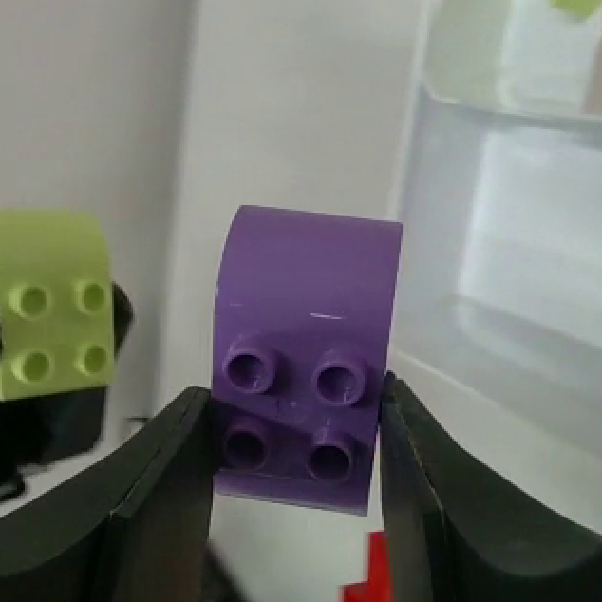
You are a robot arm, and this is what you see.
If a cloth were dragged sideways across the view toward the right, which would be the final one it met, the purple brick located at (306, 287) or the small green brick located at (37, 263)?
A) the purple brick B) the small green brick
A)
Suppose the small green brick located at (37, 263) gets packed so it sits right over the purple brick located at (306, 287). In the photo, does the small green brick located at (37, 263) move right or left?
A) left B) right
B)
